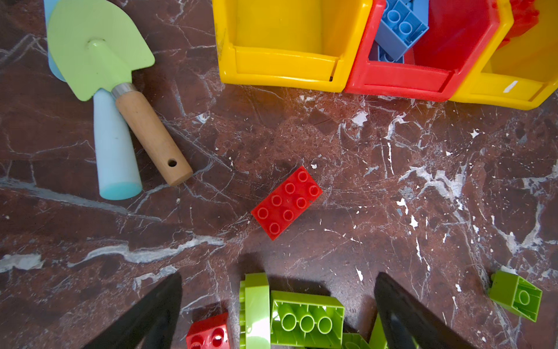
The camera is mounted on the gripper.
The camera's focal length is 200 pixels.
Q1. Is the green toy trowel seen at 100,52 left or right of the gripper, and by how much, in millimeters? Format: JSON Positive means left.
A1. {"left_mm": 149}

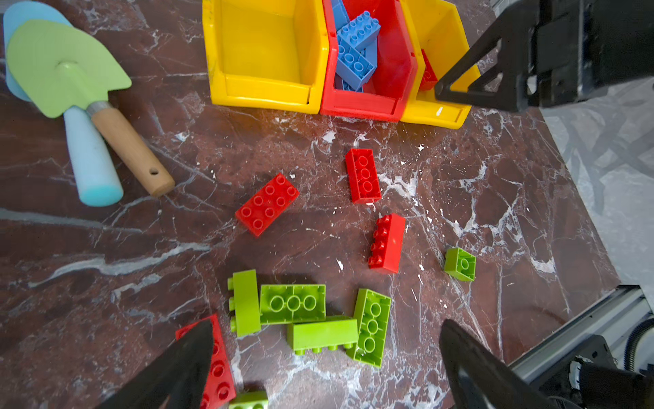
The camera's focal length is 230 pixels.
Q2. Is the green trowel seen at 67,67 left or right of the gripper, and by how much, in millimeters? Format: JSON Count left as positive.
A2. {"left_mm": 226}

